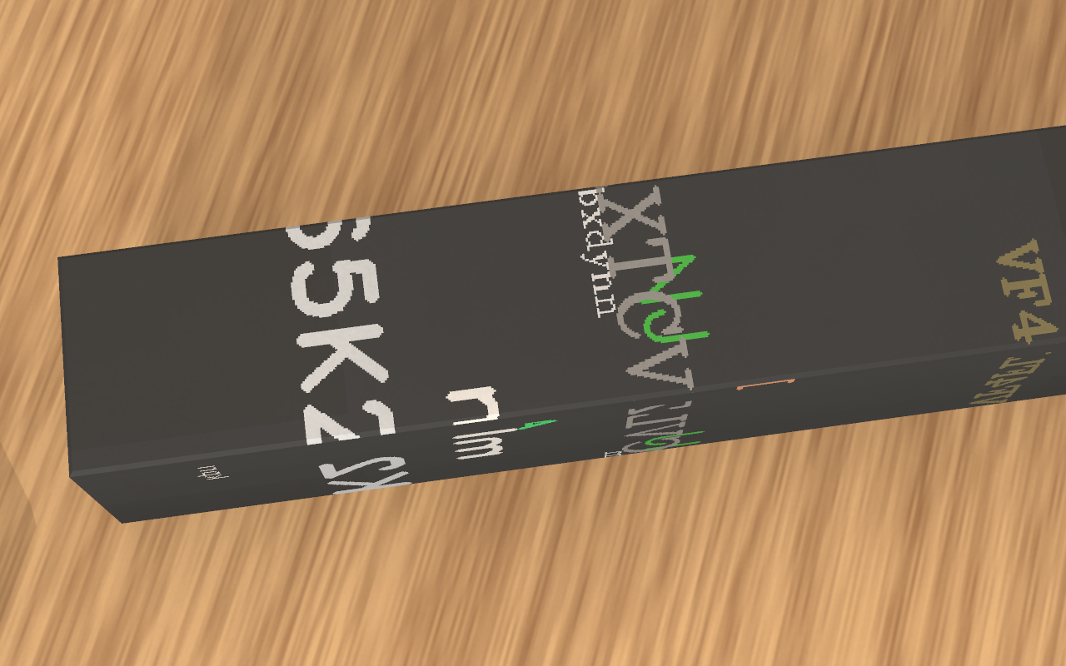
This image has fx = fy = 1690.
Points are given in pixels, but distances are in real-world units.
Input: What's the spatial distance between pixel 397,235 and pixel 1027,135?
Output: Roughly 11.9 centimeters
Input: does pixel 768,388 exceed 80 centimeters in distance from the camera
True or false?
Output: False
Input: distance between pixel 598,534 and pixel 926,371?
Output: Roughly 7.2 centimeters
